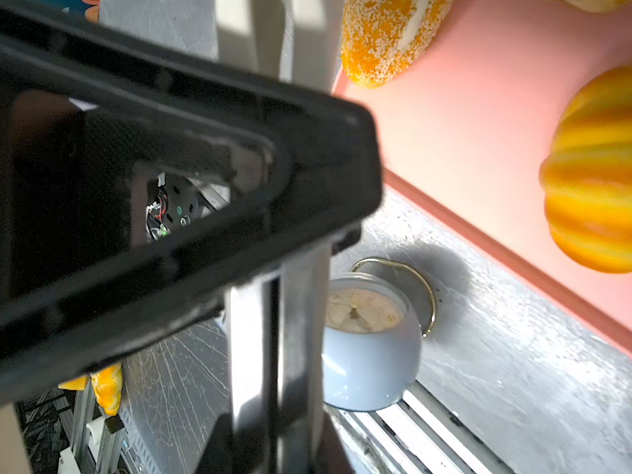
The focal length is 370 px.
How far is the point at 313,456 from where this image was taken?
79 millimetres

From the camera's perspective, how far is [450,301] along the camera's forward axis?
28.3cm

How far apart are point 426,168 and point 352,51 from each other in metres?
0.090

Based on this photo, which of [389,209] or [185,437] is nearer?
[389,209]

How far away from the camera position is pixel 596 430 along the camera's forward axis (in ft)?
0.811

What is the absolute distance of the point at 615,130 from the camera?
0.180 metres

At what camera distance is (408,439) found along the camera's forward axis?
321 mm

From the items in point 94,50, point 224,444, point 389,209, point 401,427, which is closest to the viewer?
point 94,50

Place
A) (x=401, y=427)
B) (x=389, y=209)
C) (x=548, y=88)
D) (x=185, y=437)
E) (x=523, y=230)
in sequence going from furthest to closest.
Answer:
1. (x=185, y=437)
2. (x=401, y=427)
3. (x=389, y=209)
4. (x=523, y=230)
5. (x=548, y=88)

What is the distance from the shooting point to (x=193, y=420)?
0.515m

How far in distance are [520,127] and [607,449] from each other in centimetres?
18.3

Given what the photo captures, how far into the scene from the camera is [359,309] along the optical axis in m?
0.261

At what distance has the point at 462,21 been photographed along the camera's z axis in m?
0.242

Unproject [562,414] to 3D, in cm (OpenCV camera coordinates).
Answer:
(14.8, 10.1, 25.6)

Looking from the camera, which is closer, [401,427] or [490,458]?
[490,458]

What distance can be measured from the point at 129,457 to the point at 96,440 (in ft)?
0.301

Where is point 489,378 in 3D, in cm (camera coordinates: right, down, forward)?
(11.6, 8.9, 27.8)

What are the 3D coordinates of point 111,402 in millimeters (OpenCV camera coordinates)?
(-365, 275, 640)

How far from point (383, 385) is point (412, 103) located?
0.176 meters

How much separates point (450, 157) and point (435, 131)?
0.064 ft

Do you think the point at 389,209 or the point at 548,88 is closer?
the point at 548,88

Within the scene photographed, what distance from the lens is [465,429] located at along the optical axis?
29.5 cm

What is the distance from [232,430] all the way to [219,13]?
0.244 feet
